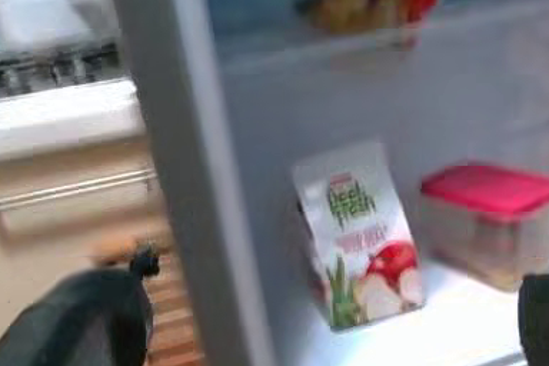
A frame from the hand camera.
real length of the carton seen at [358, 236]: 0.126 m.
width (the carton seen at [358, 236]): 0.074 m.
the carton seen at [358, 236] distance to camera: 0.404 m.
